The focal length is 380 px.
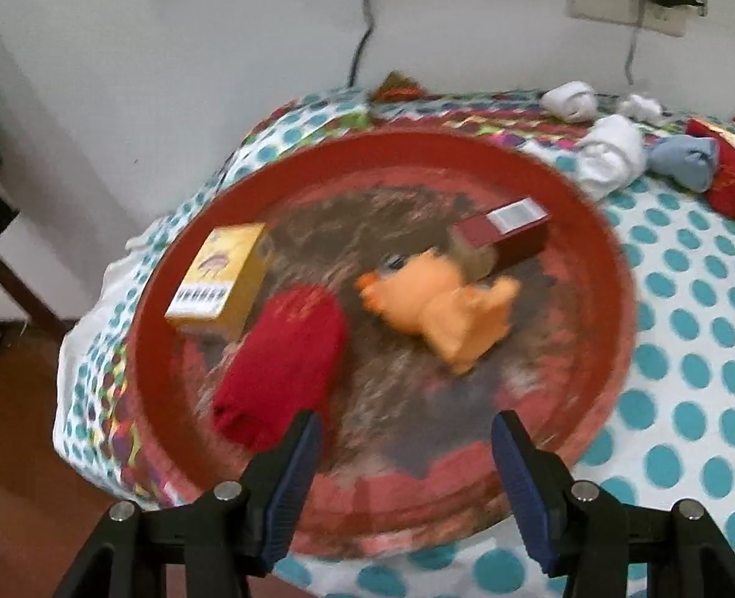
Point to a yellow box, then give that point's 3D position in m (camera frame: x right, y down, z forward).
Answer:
[221,277], at (-0.099, -0.015, 0.244)

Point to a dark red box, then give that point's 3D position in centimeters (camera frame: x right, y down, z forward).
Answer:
(505, 231), at (8.3, -4.1, 21.6)

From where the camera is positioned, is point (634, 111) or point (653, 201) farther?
point (634, 111)

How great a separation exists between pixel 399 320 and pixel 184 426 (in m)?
0.148

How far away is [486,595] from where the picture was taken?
12.5 centimetres

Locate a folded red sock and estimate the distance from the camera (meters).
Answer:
[283,364], 0.169 meters

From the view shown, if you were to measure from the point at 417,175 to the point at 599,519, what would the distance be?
0.306 meters

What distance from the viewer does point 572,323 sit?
19.8 cm

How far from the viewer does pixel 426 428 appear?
181mm

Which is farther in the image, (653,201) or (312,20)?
(312,20)

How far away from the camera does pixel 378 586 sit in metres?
0.141

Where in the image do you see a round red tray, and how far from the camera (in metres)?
(592,234), 0.205 metres

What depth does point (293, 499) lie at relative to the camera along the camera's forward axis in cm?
8.1

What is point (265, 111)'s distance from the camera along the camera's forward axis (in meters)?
0.501

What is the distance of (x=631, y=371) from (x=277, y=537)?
7.69 inches

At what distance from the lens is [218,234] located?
277 millimetres

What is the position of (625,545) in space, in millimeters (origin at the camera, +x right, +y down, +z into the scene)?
(46, 45, 46)

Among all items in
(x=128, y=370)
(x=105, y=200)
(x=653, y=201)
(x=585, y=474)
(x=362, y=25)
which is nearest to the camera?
(x=585, y=474)

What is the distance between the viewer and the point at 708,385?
0.148 m

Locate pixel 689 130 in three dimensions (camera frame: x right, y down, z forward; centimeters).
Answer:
(29.6, -16.6, 23.2)

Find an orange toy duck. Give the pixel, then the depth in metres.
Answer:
(443,302), 0.177 metres

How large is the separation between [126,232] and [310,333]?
80.2cm
